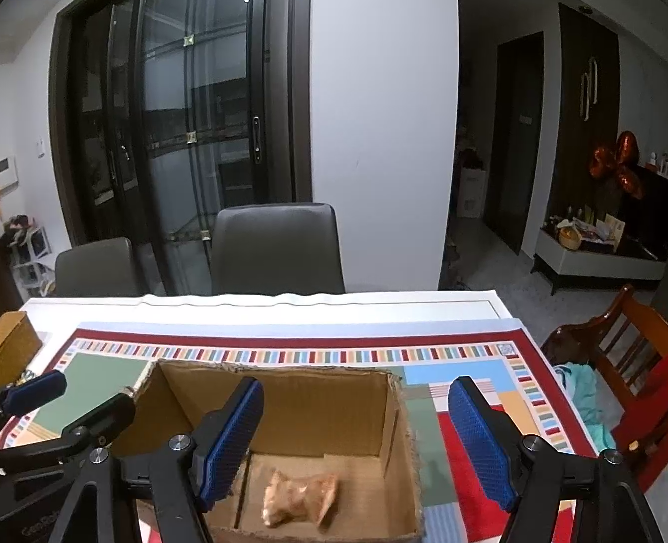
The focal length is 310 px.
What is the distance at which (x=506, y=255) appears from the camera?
2458 millimetres

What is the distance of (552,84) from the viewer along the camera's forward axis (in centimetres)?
158.8

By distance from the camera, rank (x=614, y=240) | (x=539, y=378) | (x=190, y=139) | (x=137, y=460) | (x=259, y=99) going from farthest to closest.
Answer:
(x=614, y=240) > (x=190, y=139) > (x=259, y=99) > (x=539, y=378) > (x=137, y=460)

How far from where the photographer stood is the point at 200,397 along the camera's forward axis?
273 millimetres

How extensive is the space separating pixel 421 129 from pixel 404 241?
1.660ft

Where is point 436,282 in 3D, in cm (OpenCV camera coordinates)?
(50.0, 5.2, 144.8)

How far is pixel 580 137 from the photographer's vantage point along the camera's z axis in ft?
5.22

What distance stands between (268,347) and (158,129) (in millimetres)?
1367

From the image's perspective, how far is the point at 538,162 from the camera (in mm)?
2012

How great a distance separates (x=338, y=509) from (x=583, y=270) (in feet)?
7.67

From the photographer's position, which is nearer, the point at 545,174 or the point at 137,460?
the point at 137,460

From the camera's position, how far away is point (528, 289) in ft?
6.36

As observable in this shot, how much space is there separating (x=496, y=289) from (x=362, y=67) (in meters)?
1.69

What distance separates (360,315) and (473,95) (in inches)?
140.11

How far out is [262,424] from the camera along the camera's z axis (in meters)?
0.28

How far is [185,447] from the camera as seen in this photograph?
0.231 feet

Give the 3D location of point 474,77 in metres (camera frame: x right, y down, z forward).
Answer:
(1.575, -2.323, 2.811)

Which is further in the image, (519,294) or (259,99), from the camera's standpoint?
(519,294)

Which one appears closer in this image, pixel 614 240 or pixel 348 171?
pixel 348 171

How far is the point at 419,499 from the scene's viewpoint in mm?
140

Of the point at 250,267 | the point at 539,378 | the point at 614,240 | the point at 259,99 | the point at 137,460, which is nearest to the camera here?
the point at 137,460

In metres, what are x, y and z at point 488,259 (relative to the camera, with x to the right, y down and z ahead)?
(1.310, -0.120, 2.385)

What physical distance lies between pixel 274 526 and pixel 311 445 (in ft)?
0.34
